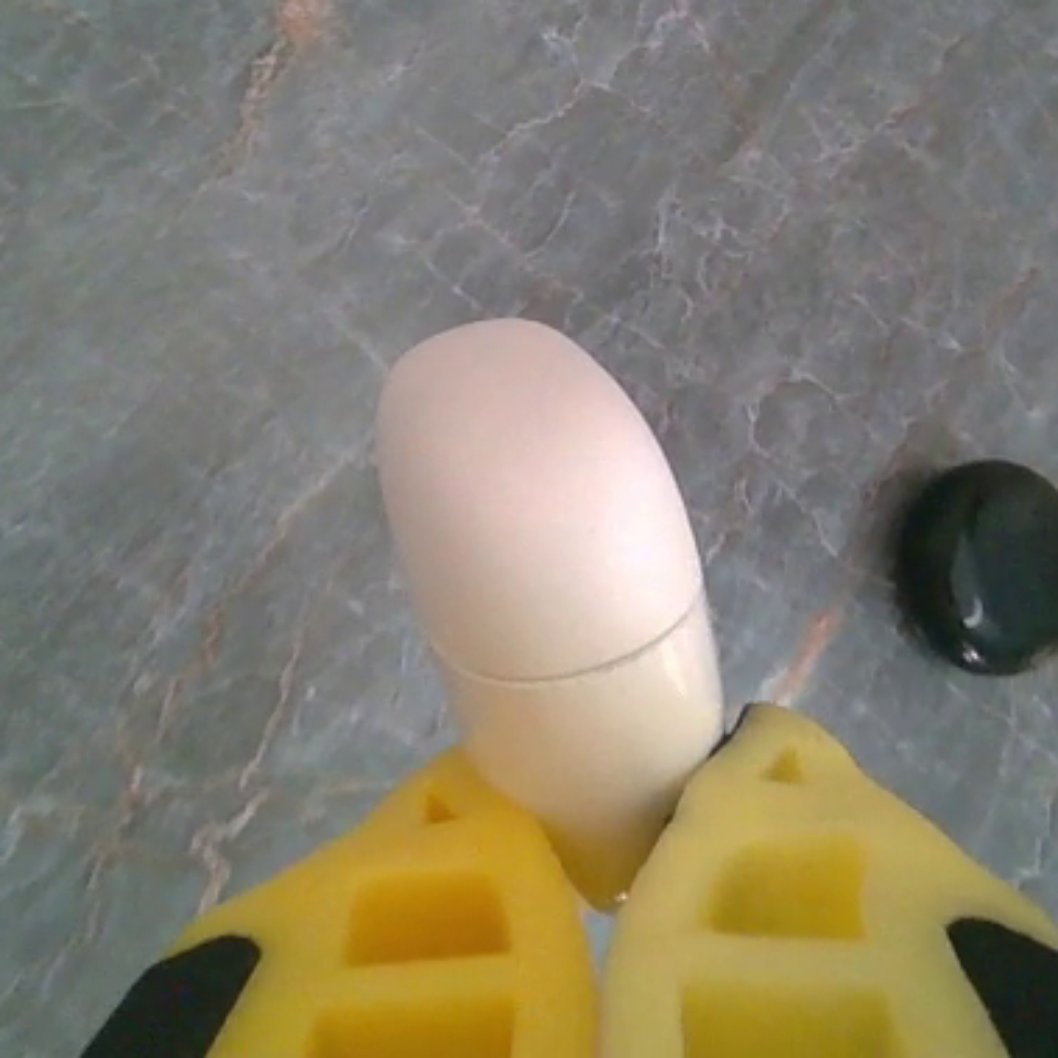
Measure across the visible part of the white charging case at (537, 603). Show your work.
Physical span: about 2.0 cm
Edges: (431, 646), (692, 541)
Span in pixels = sqrt((692 - 431)^2 + (646 - 541)^2) = 281 px
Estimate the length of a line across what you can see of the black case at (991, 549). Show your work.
Physical span: about 4.7 cm
Edges: (991, 462), (991, 674)
Span in pixels = 674 - 462 = 212 px
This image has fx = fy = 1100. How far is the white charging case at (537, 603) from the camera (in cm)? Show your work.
Distance from the camera = focal length * physical span / span in pixels = 1100 * 2.0 / 281 = 7.8 cm
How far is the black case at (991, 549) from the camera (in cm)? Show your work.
Distance from the camera = focal length * physical span / span in pixels = 1100 * 4.7 / 212 = 24.4 cm
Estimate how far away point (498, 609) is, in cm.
7.1
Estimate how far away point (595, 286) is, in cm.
22.9
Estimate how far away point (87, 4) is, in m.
0.190
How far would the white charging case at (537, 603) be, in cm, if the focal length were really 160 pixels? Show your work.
Distance from the camera = focal length * physical span / span in pixels = 160 * 2.0 / 281 = 1.1 cm
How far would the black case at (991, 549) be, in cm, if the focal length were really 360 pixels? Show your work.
Distance from the camera = focal length * physical span / span in pixels = 360 * 4.7 / 212 = 8.0 cm
